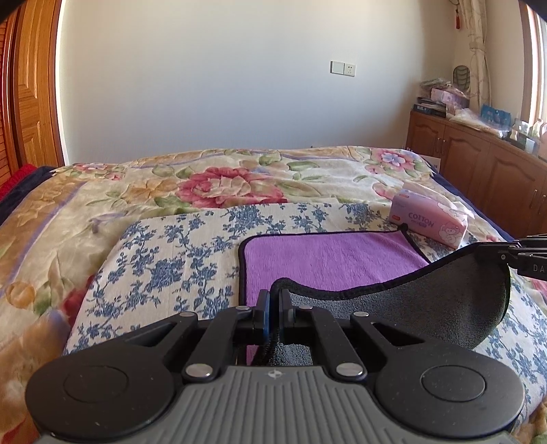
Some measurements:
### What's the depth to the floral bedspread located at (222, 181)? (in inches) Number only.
25.3

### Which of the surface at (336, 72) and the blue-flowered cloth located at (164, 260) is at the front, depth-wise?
blue-flowered cloth located at (164, 260)

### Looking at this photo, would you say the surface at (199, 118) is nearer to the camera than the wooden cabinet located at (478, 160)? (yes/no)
no

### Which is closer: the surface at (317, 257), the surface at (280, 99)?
surface at (317, 257)

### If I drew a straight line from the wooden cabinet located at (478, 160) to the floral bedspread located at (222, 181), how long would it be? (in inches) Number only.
51.8

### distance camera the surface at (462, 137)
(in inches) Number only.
42.9

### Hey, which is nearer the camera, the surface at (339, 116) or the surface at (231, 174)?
surface at (231, 174)

